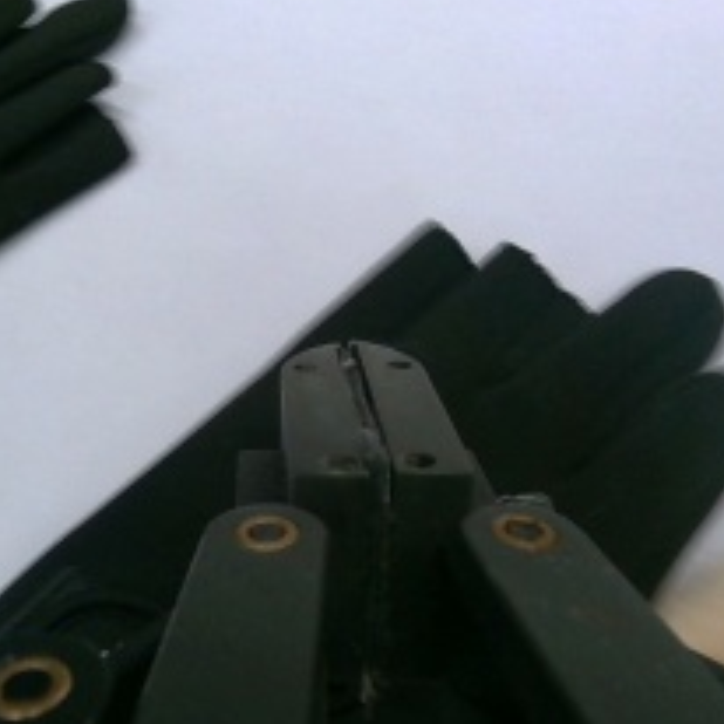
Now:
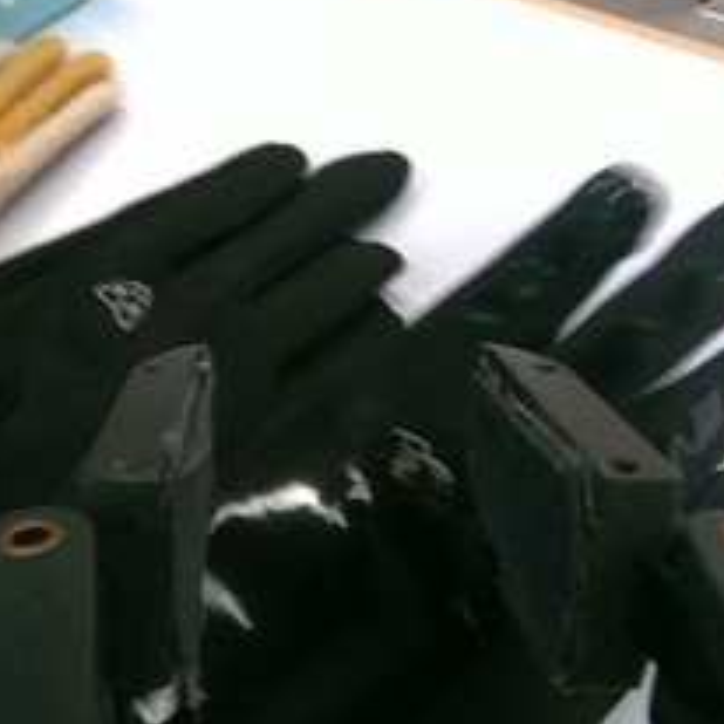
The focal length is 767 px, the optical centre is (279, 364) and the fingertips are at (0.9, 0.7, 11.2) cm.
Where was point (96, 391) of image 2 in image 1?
out of view
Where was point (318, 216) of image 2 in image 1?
[45, 45]
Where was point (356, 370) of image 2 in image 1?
[74, 168]
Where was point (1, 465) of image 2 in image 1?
out of view
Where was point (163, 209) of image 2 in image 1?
out of view
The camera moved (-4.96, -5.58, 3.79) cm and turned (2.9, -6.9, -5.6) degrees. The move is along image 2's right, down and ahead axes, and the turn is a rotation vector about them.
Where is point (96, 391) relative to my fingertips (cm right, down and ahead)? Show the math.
In image 1: out of view, so can't triangulate
Depth ~ 20.0 cm
Right of the camera = (x - centre x) * depth / focal length = (96 - 279) * 20.0 / 767 = -4.8 cm
Down from the camera = (y - centre y) * depth / focal length = (391 - 364) * 20.0 / 767 = 0.7 cm
From the fingertips = (right, down, depth) - fingertips = (-4.8, 0.7, 20.0) - (0.9, 0.7, 11.2) = (-5.7, 0.0, 8.8) cm
Would the fingertips close on that exact spot? no
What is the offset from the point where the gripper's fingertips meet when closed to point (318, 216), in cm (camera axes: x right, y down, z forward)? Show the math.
In image 1: (45, 45)
Lens distortion: small
With the camera's turn undone = (45, 45) rotated by (-2.9, 6.9, 5.6) degrees = (175, 81)
Disparity in x = 175 - 318 = -143 px
Pixels from centre = 175 - 279 = -104 px
Depth = (focal length * move right - pixels from centre * move ahead) / disparity = (767 * (-4.96) - (-104) * 3.79) / (-143) = (-3804.32 - (-394.16)) / (-143) = -3410.16 / (-143) = 23.8 cm
Right of the camera = (x - centre x) * depth / focal length = (318 - 279) * 23.8 / 767 = 1.2 cm
Down from the camera = (y - centre y) * depth / focal length = (216 - 364) * 23.8 / 767 = -4.6 cm
From the fingertips = (right, down, depth) - fingertips = (1.2, -4.6, 23.8) - (0.9, 0.7, 11.2) = (0.3, -5.3, 12.6) cm
Would the fingertips close on that exact spot? no
